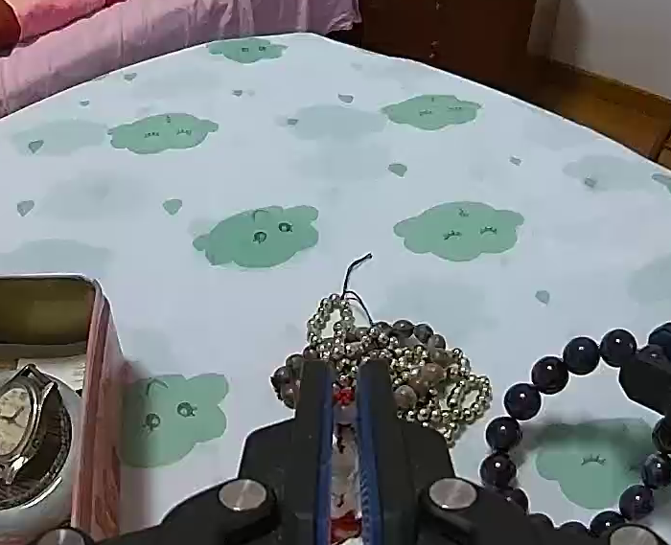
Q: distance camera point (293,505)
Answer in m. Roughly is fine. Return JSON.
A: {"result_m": 0.08}
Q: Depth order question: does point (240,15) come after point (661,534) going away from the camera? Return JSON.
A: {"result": true}
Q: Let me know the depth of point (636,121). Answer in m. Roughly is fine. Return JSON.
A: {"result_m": 1.66}
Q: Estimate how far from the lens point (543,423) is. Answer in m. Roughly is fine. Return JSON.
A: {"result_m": 0.23}
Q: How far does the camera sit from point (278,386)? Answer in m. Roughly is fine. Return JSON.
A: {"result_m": 0.24}
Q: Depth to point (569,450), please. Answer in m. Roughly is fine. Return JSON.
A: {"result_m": 0.22}
